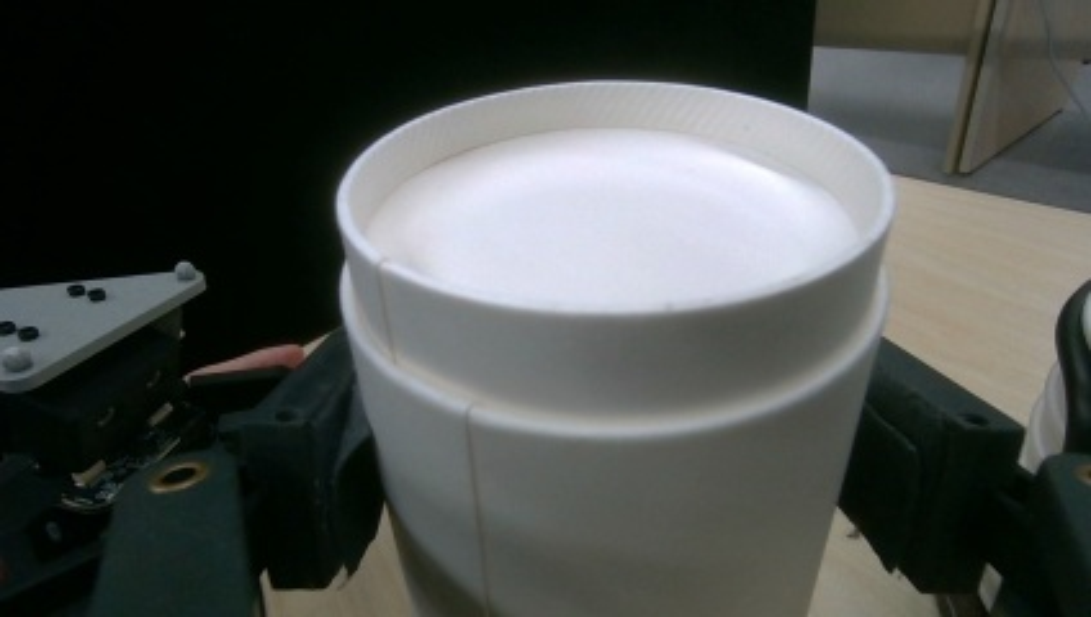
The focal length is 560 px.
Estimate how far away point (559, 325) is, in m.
0.05
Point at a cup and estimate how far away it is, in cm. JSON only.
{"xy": [616, 374], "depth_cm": 4.8}
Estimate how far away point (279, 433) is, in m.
0.07
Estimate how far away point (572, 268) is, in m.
0.07
